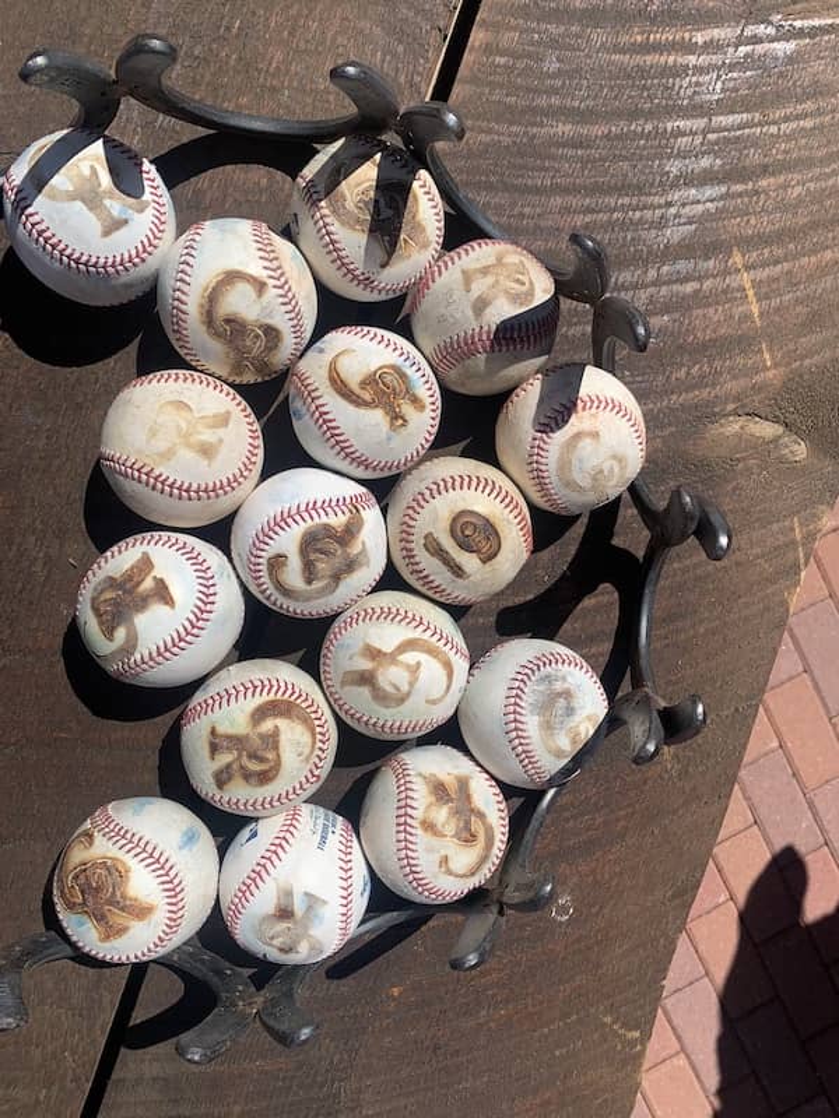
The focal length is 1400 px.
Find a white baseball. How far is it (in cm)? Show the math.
Location: (160, 610)
Endpoints: (77, 623), (241, 594)
Size in pixels = √((241 - 77)² + (623 - 594)²) = 167 px
Actual size ≈ 7.4 cm
Depth = focal length · actual size / size in pixels = 1400 · 7.4 / 167 = 62.0 cm
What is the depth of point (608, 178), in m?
0.715
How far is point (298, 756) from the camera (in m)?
0.633
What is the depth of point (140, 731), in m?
0.682
